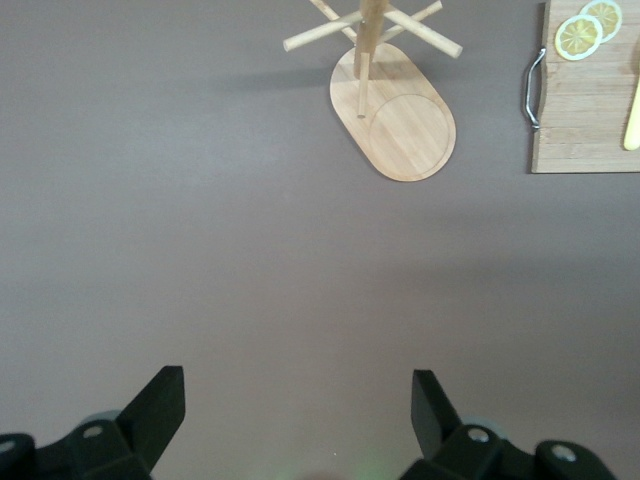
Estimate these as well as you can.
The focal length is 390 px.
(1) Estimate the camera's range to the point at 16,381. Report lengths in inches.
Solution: about 27.1 in
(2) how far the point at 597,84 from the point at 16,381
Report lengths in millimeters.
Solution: about 1061 mm
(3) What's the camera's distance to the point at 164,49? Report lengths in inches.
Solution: about 22.7 in
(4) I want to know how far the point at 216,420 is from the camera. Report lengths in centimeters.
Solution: about 68.6 cm
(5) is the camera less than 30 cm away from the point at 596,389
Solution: no
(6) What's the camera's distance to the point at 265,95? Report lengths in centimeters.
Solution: about 58.3 cm
